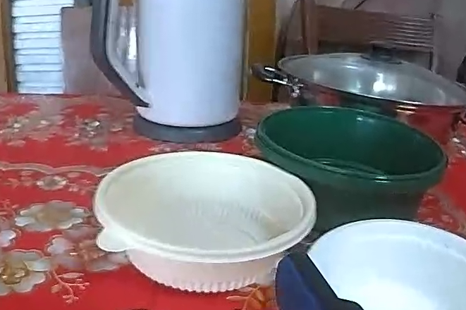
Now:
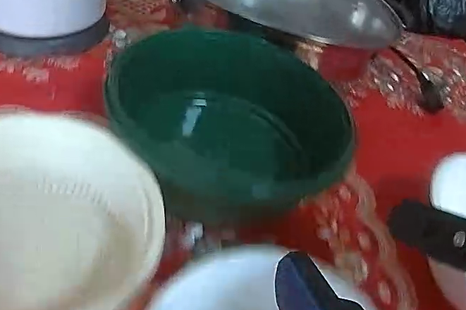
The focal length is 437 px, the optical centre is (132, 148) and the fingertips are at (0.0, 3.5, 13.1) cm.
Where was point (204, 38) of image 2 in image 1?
[324, 111]
